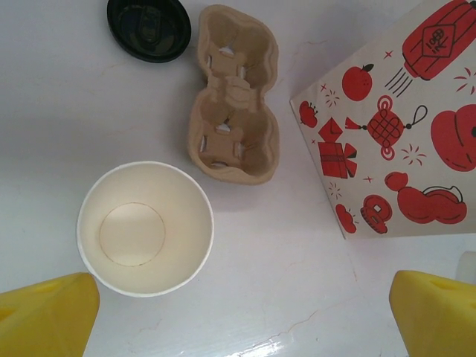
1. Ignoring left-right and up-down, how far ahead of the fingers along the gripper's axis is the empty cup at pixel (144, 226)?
166 millimetres
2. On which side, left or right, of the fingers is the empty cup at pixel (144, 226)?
left
